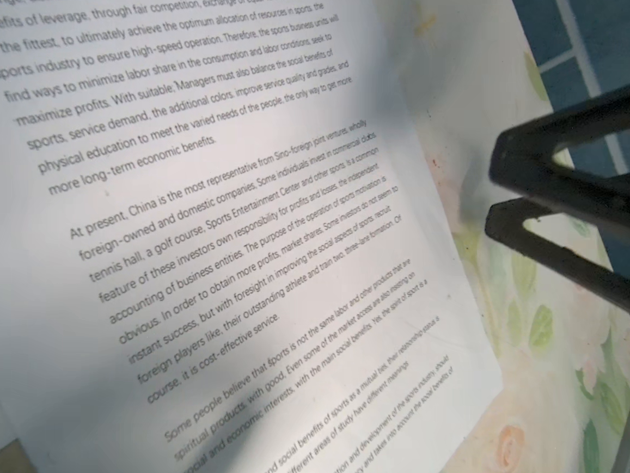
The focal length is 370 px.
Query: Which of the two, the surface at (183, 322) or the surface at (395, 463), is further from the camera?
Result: the surface at (395, 463)
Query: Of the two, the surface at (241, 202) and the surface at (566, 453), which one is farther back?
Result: the surface at (566, 453)
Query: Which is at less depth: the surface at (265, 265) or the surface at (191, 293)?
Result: the surface at (191, 293)
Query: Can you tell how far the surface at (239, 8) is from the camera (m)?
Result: approximately 0.149 metres
